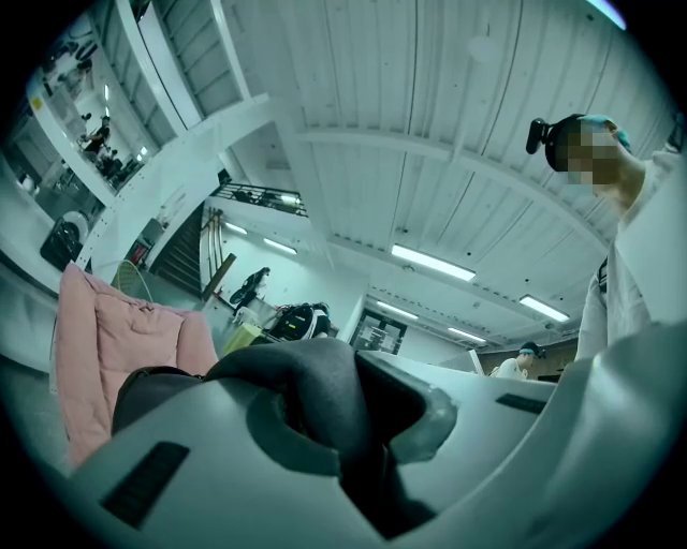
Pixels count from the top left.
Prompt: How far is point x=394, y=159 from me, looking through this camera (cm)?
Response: around 151.3 centimetres

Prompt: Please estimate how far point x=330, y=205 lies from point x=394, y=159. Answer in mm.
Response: around 1365 millimetres

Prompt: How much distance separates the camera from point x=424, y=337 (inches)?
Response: around 213.7 inches

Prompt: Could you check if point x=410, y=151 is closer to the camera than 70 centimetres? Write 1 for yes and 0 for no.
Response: 0

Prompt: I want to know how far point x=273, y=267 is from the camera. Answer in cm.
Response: around 435.8 centimetres

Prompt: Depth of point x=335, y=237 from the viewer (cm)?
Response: around 328.1 centimetres

